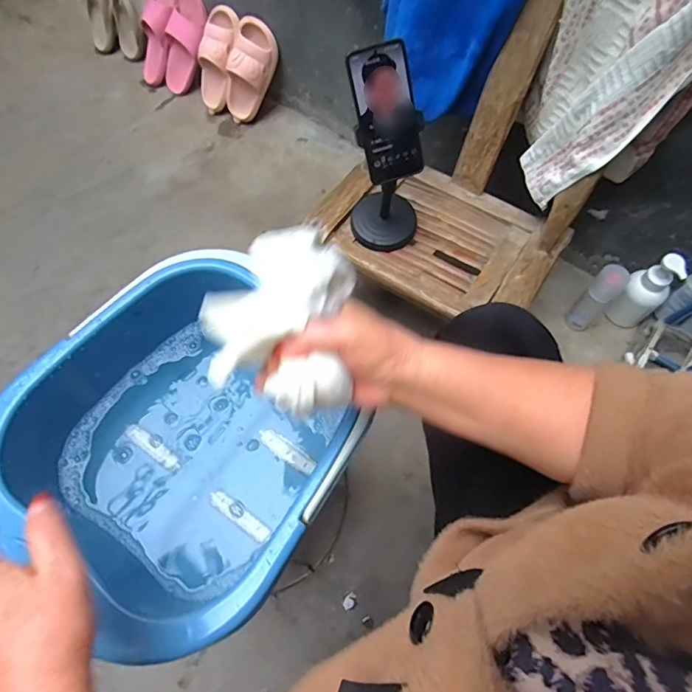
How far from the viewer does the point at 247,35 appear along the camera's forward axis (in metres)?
1.164

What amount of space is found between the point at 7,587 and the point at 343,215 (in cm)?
68.6

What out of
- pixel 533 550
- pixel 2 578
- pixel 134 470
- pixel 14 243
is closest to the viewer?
pixel 533 550

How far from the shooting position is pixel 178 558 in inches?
20.06

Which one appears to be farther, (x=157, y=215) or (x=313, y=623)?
(x=157, y=215)

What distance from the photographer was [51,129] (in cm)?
137.2

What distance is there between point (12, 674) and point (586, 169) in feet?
2.620

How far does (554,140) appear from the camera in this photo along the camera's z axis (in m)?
0.736

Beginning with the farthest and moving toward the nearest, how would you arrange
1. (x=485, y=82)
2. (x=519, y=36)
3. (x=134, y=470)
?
(x=485, y=82), (x=519, y=36), (x=134, y=470)

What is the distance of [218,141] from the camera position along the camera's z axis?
51.08 inches

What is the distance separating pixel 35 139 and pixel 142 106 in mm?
304

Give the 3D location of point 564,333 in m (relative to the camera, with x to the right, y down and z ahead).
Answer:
(0.457, -0.025, 1.014)

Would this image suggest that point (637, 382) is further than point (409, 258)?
No

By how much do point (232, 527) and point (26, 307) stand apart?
855mm

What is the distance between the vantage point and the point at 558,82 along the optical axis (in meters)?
0.703

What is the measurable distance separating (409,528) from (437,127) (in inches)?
33.04

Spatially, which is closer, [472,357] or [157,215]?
[472,357]

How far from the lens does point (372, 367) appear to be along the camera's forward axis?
13.54 inches

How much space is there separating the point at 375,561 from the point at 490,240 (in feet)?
1.946

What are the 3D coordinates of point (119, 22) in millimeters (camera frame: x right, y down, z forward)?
(-654, -935, 1402)

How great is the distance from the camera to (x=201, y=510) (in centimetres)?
55.0

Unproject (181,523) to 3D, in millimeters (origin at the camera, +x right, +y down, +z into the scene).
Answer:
(-180, 195, 533)

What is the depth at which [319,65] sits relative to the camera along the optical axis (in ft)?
3.799
